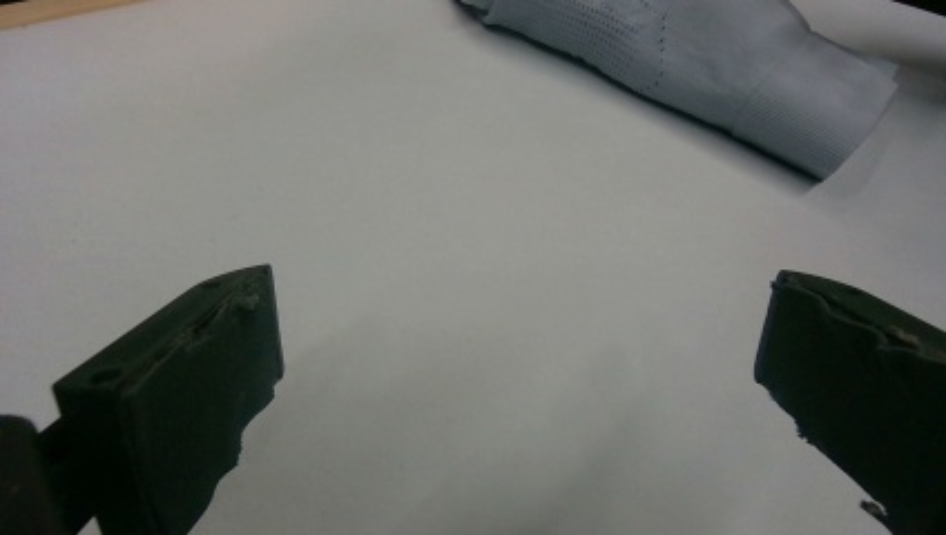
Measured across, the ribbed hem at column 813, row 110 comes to 5.1 cm.
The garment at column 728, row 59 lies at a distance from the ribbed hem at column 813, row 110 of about 5.1 cm.
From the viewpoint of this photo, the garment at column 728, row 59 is 25.9 cm away.
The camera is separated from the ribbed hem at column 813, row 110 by 23.8 cm.
